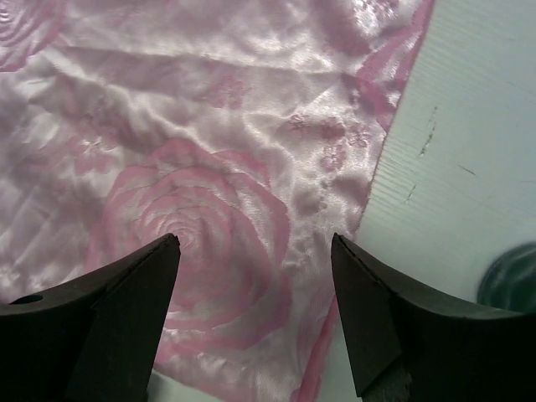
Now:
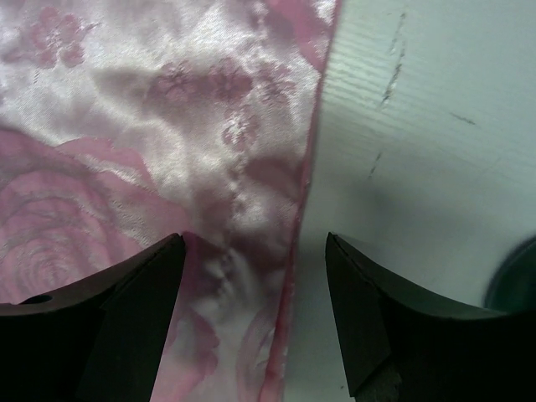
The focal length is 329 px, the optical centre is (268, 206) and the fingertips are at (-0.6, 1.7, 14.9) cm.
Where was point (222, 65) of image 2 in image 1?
[329, 121]
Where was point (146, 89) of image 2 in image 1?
[276, 127]
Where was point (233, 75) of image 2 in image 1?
[334, 127]
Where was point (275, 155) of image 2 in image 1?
[352, 177]
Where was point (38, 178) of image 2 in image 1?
[192, 172]
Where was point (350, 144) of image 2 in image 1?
[397, 177]
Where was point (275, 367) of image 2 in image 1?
[328, 325]
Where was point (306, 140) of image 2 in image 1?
[372, 170]
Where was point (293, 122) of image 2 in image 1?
[366, 159]
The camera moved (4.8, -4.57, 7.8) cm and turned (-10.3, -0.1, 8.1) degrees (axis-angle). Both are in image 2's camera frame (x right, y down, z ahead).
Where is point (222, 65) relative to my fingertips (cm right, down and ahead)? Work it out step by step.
Same point in image 1: (329, 121)
Lens distortion: small
With the camera's turn undone = (329, 121) rotated by (10.3, 0.1, -8.1) degrees = (316, 46)
Parallax in x = 316 - 222 = 94 px
Pixels from centre = 316 - 268 = 48 px
Depth = (focal length * move right - pixels from centre * move ahead) / parallax = (329 * 4.8 - 48 * 7.8) / 94 = (1579.2 - 374.4) / 94 = 1204.8 / 94 = 12.8 cm
Right of the camera = (x - centre x) * depth / focal length = (222 - 268) * 12.8 / 329 = -1.8 cm
Down from the camera = (y - centre y) * depth / focal length = (65 - 206) * 12.8 / 329 = -5.5 cm
From the fingertips = (right, down, depth) - fingertips = (-1.8, -5.5, 12.8) - (-0.6, 1.7, 14.9) = (-1.2, -7.2, -2.1) cm
Between the fingers? no
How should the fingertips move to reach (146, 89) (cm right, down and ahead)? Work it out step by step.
Same point in image 1: (276, 127)
Lens distortion: small
With the camera's turn undone = (276, 127) rotated by (10.3, 0.1, -8.1) degrees = (261, 61)
Parallax in x = 261 - 146 = 115 px
Pixels from centre = 261 - 268 = -7 px
Depth = (focal length * move right - pixels from centre * move ahead) / parallax = (329 * 4.8 - (-7) * 7.8) / 115 = (1579.2 - (-54.6)) / 115 = 1633.8 / 115 = 14.2 cm
Right of the camera = (x - centre x) * depth / focal length = (146 - 268) * 14.2 / 329 = -5.3 cm
Down from the camera = (y - centre y) * depth / focal length = (89 - 206) * 14.2 / 329 = -5.0 cm
From the fingertips = (right, down, depth) - fingertips = (-5.3, -5.0, 14.2) - (-0.6, 1.7, 14.9) = (-4.7, -6.7, -0.7) cm
Between the fingers? no
